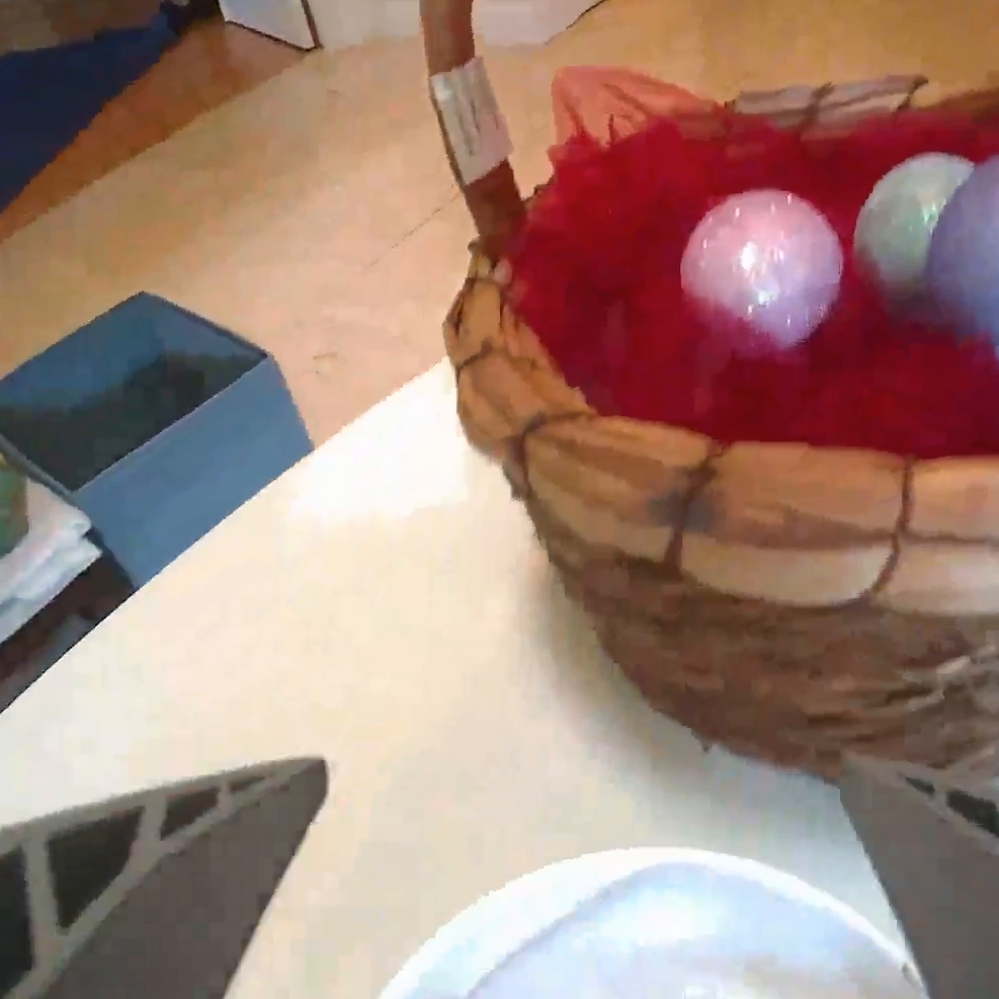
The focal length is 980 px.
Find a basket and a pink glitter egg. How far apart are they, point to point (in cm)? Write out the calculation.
Basket: at (810, 601), depth ≈ 19.9 cm
Pink glitter egg: at (765, 260), depth ≈ 23.1 cm
Difference across the image ≈ 7.7 cm
Depth difference = 23.1 - 19.9 = 3.2 cm
Straight-line distance = √(difference across the image² + depth difference²) = √(7.7² + 3.2²) = 8.3 cm
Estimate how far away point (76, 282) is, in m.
2.338
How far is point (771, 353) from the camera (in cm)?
23.6
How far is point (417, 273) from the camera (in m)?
2.081
